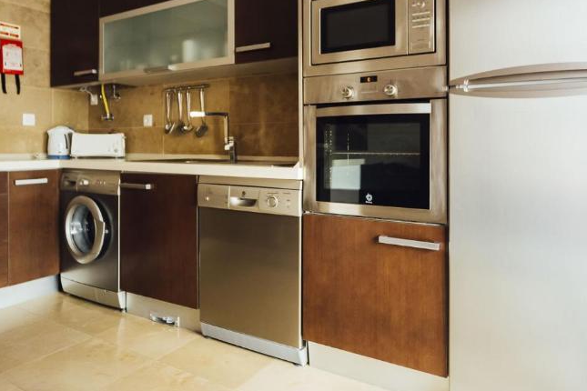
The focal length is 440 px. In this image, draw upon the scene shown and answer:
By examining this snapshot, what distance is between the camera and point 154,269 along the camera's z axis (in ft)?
8.08

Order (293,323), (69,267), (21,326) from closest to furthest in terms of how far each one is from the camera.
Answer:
(293,323) → (21,326) → (69,267)

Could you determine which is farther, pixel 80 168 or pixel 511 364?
pixel 80 168

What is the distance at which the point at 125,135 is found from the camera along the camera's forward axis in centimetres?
335

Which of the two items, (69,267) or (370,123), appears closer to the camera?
(370,123)

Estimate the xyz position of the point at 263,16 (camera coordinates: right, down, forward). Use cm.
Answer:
(-16, -95, 225)

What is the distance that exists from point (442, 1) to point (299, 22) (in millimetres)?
626

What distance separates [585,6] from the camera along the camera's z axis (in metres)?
1.33

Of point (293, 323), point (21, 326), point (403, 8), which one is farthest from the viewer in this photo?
point (21, 326)

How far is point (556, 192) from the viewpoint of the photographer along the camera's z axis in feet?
4.66

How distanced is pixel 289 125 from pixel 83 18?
179cm

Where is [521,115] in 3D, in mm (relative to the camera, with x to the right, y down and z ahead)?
(758, -267, 1452)

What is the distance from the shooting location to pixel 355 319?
6.16 feet

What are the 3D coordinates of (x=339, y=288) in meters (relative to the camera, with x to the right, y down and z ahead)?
(0.20, 0.39, 1.90)

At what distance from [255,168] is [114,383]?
3.58ft

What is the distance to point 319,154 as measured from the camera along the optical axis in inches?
76.0

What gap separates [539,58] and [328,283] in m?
1.17

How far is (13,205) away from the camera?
2.65 metres

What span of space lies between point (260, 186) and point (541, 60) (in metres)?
1.22

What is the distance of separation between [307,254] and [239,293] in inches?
16.9

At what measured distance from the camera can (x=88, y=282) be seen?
279cm

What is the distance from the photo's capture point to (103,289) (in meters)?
2.73
